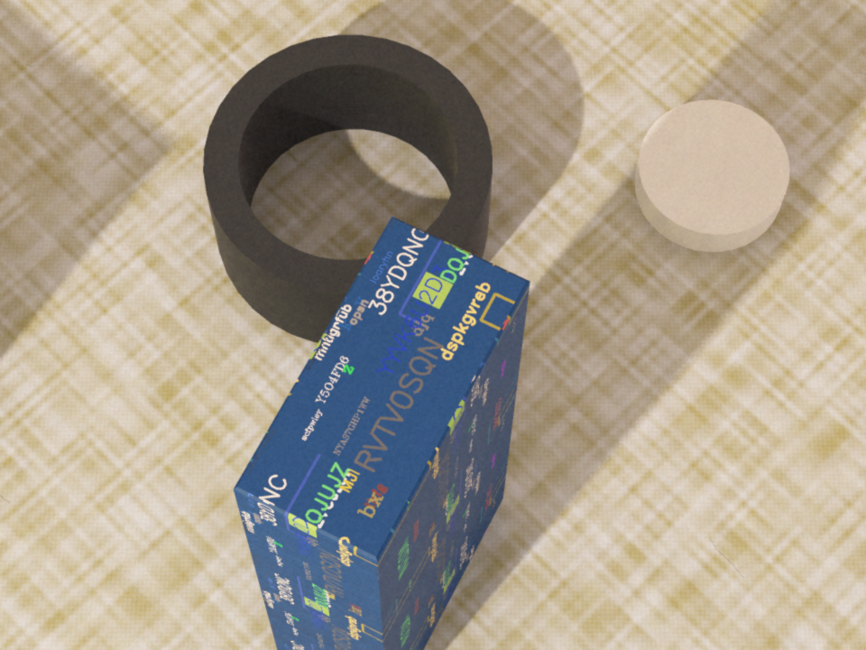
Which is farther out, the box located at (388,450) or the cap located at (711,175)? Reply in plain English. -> The farther one is the cap.
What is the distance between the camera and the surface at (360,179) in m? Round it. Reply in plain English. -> Roughly 0.75 meters from the viewpoint.
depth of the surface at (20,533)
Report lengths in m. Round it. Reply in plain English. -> Roughly 0.69 meters from the viewpoint.
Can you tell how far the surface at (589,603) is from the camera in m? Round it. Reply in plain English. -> 0.68 meters or so.
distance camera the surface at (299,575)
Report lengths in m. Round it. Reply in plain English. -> The depth is 0.55 meters.
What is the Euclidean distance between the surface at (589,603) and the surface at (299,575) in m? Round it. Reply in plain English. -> approx 0.16 meters
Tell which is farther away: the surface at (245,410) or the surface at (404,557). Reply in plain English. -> It's the surface at (245,410).
